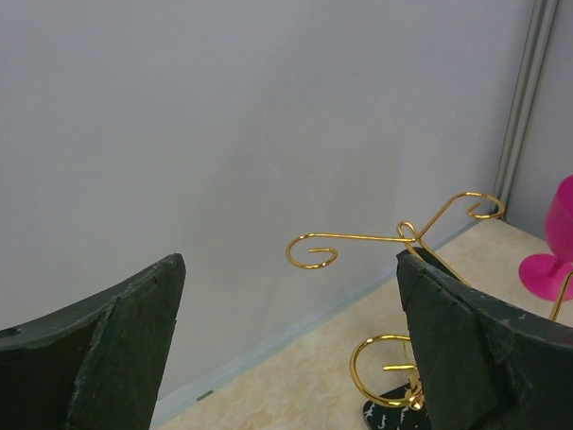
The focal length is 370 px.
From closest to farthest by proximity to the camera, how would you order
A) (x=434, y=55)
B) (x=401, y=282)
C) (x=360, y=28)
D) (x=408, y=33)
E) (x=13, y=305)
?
1. (x=401, y=282)
2. (x=13, y=305)
3. (x=360, y=28)
4. (x=408, y=33)
5. (x=434, y=55)

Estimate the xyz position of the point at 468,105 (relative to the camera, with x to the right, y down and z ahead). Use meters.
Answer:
(0.322, -0.194, 0.649)

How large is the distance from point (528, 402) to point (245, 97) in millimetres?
407

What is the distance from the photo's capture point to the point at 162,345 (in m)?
0.125

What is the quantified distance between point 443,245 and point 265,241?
42.7cm

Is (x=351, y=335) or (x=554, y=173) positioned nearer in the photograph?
(x=351, y=335)

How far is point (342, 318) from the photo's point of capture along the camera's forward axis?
65.0 cm

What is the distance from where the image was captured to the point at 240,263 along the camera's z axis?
20.90 inches

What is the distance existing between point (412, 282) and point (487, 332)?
4.9cm

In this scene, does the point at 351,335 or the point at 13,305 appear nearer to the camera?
the point at 13,305

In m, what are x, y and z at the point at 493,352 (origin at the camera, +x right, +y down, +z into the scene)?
(0.044, 0.030, 0.078)

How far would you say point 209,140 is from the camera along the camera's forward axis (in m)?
0.425

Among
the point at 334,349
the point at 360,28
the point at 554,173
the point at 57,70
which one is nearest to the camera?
the point at 57,70

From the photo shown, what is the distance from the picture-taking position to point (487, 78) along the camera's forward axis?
64.6 centimetres

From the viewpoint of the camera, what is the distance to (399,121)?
575 millimetres

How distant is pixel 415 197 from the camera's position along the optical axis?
26.92 inches

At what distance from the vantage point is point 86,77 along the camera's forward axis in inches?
13.17

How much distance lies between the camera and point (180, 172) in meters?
0.424

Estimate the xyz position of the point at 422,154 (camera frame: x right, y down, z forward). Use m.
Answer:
(0.236, -0.105, 0.639)

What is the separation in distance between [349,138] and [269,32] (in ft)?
0.629

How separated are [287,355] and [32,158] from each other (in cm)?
45.4

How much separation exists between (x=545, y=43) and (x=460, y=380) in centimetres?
76.4

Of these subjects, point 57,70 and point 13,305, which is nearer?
point 57,70
